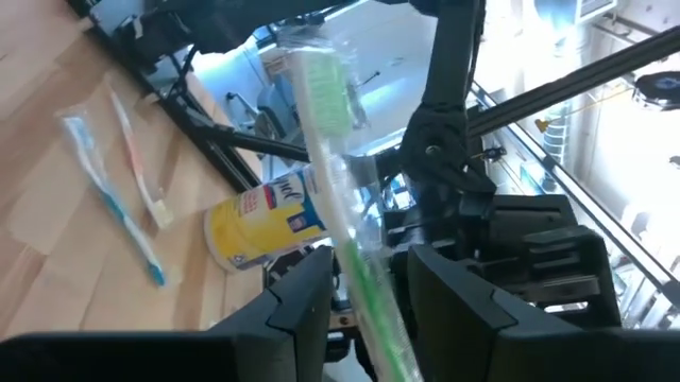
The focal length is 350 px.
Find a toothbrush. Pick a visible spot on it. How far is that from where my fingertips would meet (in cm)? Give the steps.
Where the fingertips would meet: at (374, 254), depth: about 11.0 cm
Toothbrush: at (74, 123), depth: about 32.4 cm
Forward = object depth - fingertip depth = 32.4 - 11.0 = 21.4 cm
Right of the fingertips: about -26.5 cm
Down from the fingertips: about -8.7 cm
Total distance = sqrt(forward^2 + right^2 + down^2) = sqrt(21.4^2 + (-26.5)^2 + (-8.7)^2) = 35.2 cm
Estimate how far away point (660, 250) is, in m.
3.379
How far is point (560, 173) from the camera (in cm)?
408.6
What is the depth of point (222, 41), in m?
0.445
